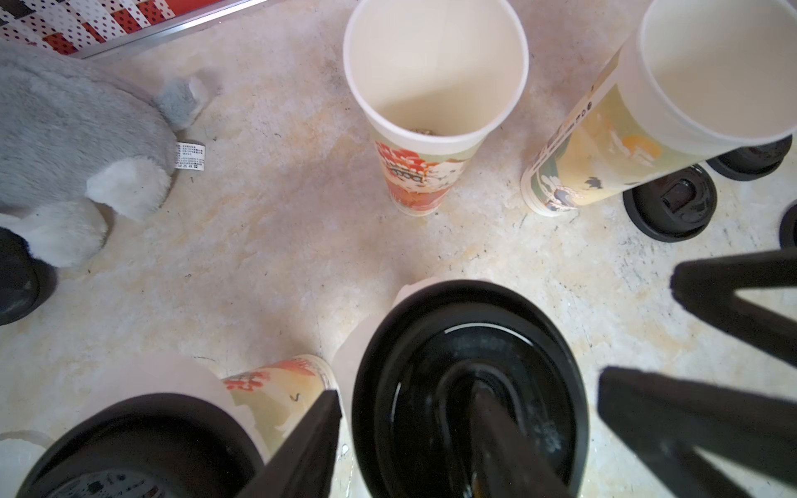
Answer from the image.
[request] Which vertical rule-of-thirds line is the grey plush dog nearer to: left or right?
1. left
2. right
[reply] 1
[request] Splitting the image with a vertical line between the black round plastic lid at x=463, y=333 and the grey plush dog, is the black round plastic lid in the right or left part?
1. left
2. right
[reply] 2
[request] Should the photographer's focus distance for the black round plastic lid be set farther or nearer compared with that for the grey plush dog?
1. farther
2. nearer
[reply] 2
[request] If the gripper traveled in a straight line from the camera to each object, which trip would be shorter, the black round plastic lid or the grey plush dog?
1. the grey plush dog
2. the black round plastic lid
[reply] 2
[request] Sorting the black round plastic lid and the grey plush dog by pixel row counted from the top, smallest first, which ends up first in the list: the black round plastic lid or the grey plush dog?
1. the grey plush dog
2. the black round plastic lid
[reply] 1
